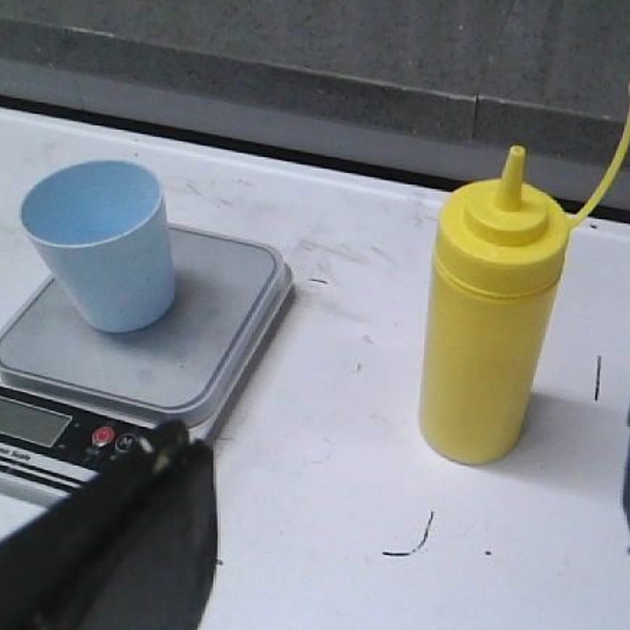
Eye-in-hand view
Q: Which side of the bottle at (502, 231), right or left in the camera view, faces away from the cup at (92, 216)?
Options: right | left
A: right
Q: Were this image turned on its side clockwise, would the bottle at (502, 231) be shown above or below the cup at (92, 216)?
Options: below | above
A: below
